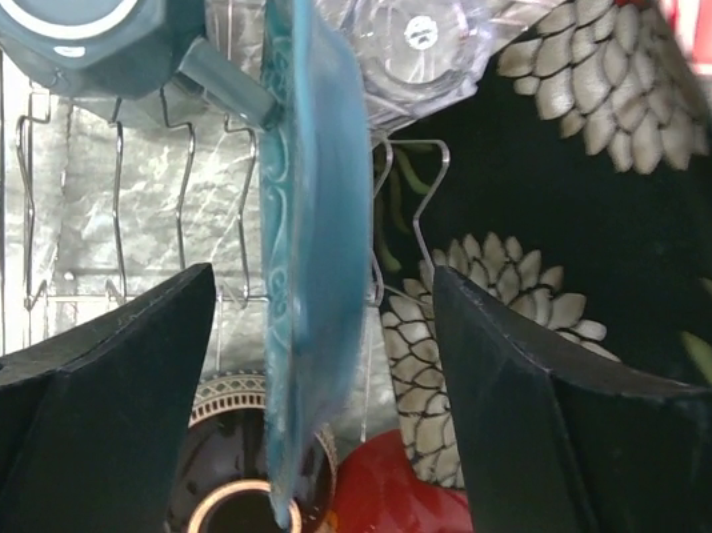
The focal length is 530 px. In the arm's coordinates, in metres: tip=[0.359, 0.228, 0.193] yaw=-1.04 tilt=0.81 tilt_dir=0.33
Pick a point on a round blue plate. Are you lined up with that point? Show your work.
Round blue plate: at (310, 231)
Going straight down, the gripper lands at: (320, 278)
Error right in the image ≈ -0.007 m
Error up in the image ≈ 0.017 m
Image right, in the arm's axes = (cos(yaw), sin(yaw)) = (cos(-1.04), sin(-1.04)) = (0.506, -0.862)
Image up, in the arm's axes = (-sin(yaw), cos(yaw)) = (0.862, 0.506)
Move = error right × image right + error up × image up = -0.007 × (0.506, -0.862) + 0.017 × (0.862, 0.506) = (0.011, 0.015) m
Target = tip + move = (0.359, 0.228) + (0.011, 0.015) = (0.370, 0.243) m
Length of the move = √(0.011² + 0.015²) = 0.019 m
Lined up (within 0.02 m)? 0.019 < 0.02, so yes
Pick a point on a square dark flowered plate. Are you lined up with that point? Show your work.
Square dark flowered plate: at (570, 203)
Going straight down, the gripper lands at: (320, 278)
Error right in the image ≈ 0.118 m
Error up in the image ≈ 0.015 m
Image right, in the arm's axes = (cos(yaw), sin(yaw)) = (cos(-1.04), sin(-1.04)) = (0.506, -0.862)
Image up, in the arm's axes = (-sin(yaw), cos(yaw)) = (0.862, 0.506)
Move = error right × image right + error up × image up = 0.118 × (0.506, -0.862) + 0.015 × (0.862, 0.506) = (0.073, -0.094) m
Target = tip + move = (0.359, 0.228) + (0.073, -0.094) = (0.432, 0.134) m
Length of the move = √(0.073² + (-0.094)²) = 0.119 m
Lined up (within 0.02 m)? 0.119 ≥ 0.02, so no
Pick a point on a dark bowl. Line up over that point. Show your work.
Dark bowl: at (224, 483)
Going straight down, the gripper lands at: (320, 278)
Error right in the image ≈ -0.032 m
Error up in the image ≈ -0.117 m
Image right, in the arm's axes = (cos(yaw), sin(yaw)) = (cos(-1.04), sin(-1.04)) = (0.506, -0.862)
Image up, in the arm's axes = (-sin(yaw), cos(yaw)) = (0.862, 0.506)
Move = error right × image right + error up × image up = -0.032 × (0.506, -0.862) + (-0.117) × (0.862, 0.506) = (-0.117, -0.032) m
Target = tip + move = (0.359, 0.228) + (-0.117, -0.032) = (0.242, 0.196) m
Length of the move = √((-0.117)² + (-0.032)²) = 0.121 m
Lined up already (within 0.02 m)? 0.121 ≥ 0.02, so no
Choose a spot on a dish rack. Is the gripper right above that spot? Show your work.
Dish rack: at (118, 203)
Going straight down, the gripper lands at: (320, 278)
Error right in the image ≈ -0.092 m
Error up in the image ≈ 0.012 m
Image right, in the arm's axes = (cos(yaw), sin(yaw)) = (cos(-1.04), sin(-1.04)) = (0.506, -0.862)
Image up, in the arm's axes = (-sin(yaw), cos(yaw)) = (0.862, 0.506)
Move = error right × image right + error up × image up = -0.092 × (0.506, -0.862) + 0.012 × (0.862, 0.506) = (-0.036, 0.085) m
Target = tip + move = (0.359, 0.228) + (-0.036, 0.085) = (0.323, 0.313) m
Length of the move = √((-0.036)² + 0.085²) = 0.092 m
Lined up (within 0.02 m)? 0.092 ≥ 0.02, so no
